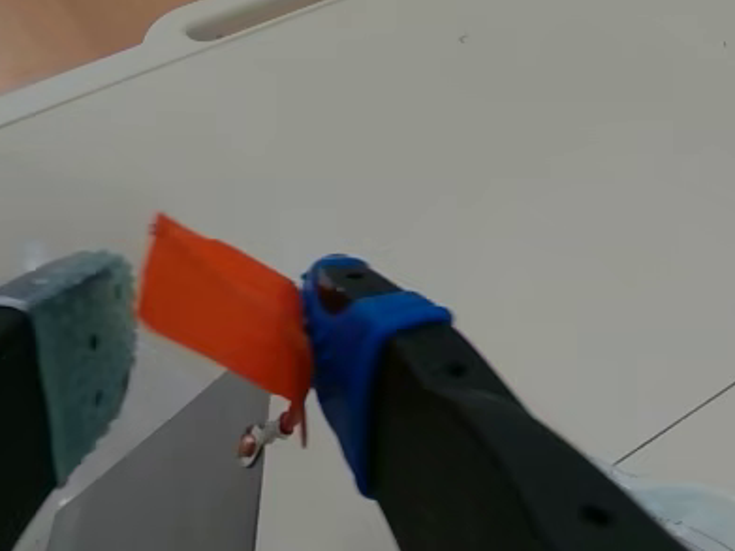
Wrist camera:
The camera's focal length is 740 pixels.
Seen from the camera, the plate at (155, 523) lies at a depth of 23.8 centimeters.
From the plate at (155, 523) to pixel (474, 96) it is 23.5 centimeters.
Depth comparison of pixel (57, 123) and the orange handle at (224, 314): the farther is pixel (57, 123).
For pixel (354, 506) versus pixel (579, 168), closer to the camera is pixel (354, 506).
The picture puts pixel (4, 232) at a depth of 28.5 centimeters.
The depth at pixel (241, 140) is 32.2 centimeters.
The camera sees pixel (455, 38) at a depth of 36.9 centimeters.
